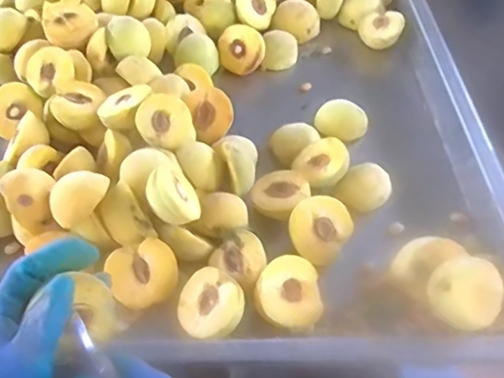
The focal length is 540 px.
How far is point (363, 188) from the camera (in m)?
0.634
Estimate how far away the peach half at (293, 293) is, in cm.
55.0
